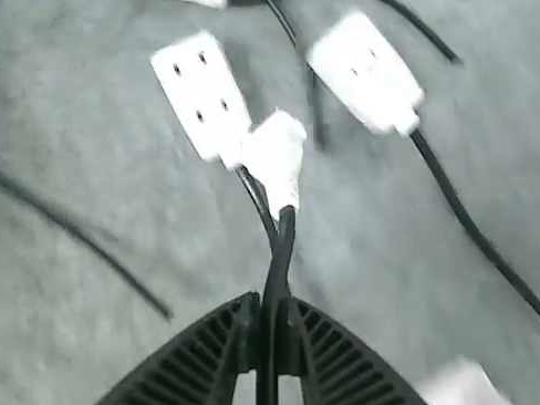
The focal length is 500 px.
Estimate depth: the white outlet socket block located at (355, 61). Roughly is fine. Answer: 23 cm
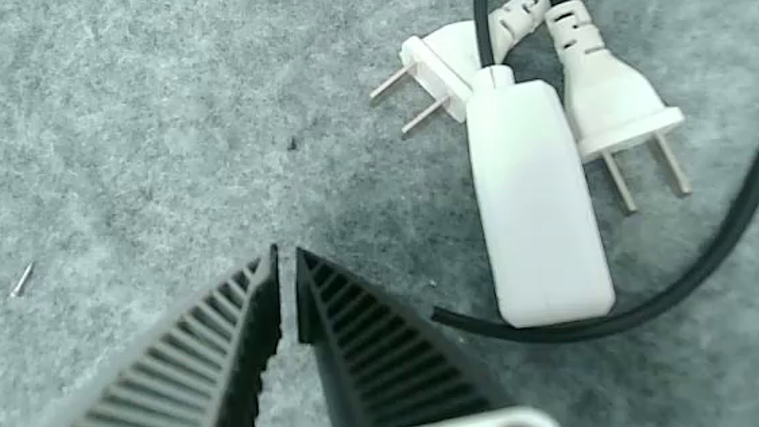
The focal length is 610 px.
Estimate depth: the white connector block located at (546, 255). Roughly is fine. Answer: 12 cm
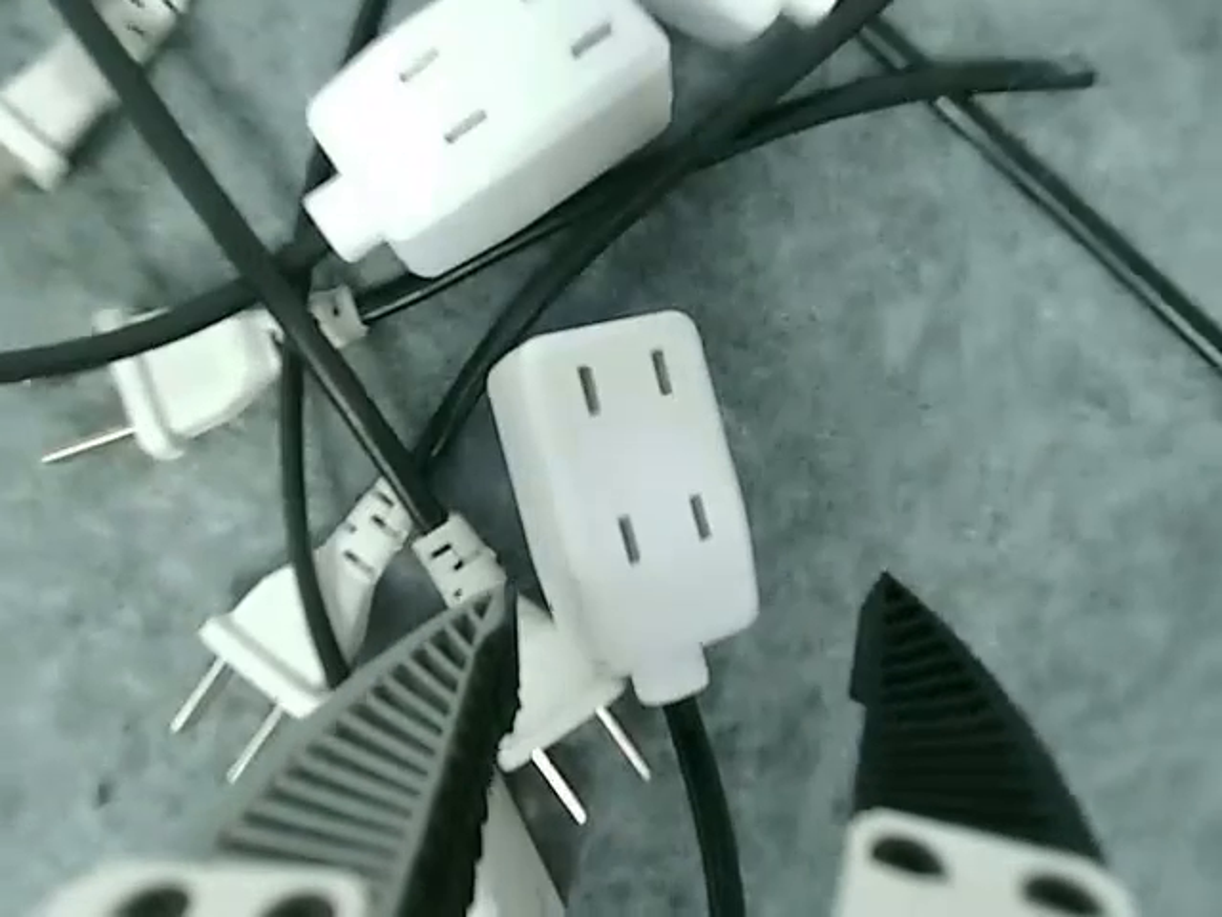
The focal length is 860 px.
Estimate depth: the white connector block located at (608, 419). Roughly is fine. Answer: 12 cm
